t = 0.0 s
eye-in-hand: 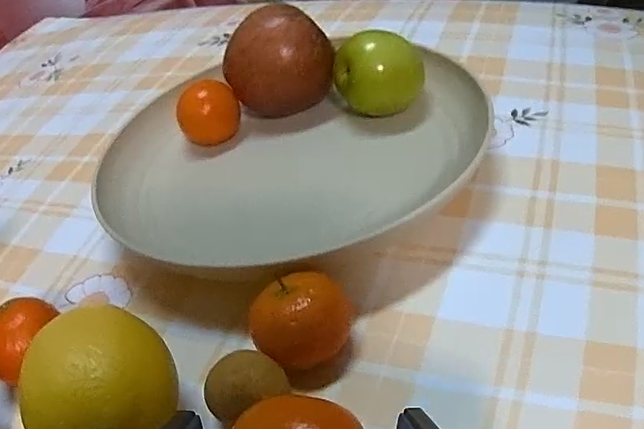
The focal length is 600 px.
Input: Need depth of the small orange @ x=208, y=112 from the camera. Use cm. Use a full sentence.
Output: The camera is separated from the small orange @ x=208, y=112 by 30.5cm.
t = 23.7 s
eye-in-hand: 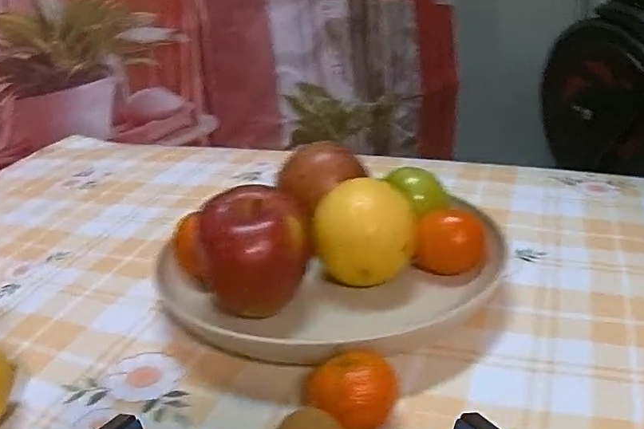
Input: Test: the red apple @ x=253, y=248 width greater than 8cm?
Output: No
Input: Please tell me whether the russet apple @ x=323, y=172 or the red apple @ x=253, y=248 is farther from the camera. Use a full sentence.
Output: Given the russet apple @ x=323, y=172 and the red apple @ x=253, y=248, the farther one from the lens is the russet apple.
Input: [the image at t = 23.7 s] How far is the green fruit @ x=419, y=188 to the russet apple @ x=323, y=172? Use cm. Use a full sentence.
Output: The distance separating the green fruit @ x=419, y=188 and the russet apple @ x=323, y=172 is roughly 5.8cm.
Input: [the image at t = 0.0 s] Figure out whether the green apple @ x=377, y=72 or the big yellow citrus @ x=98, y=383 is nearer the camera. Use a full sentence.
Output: Of the big yellow citrus @ x=98, y=383 and the green apple @ x=377, y=72, the lower depth value goes to the big yellow citrus.
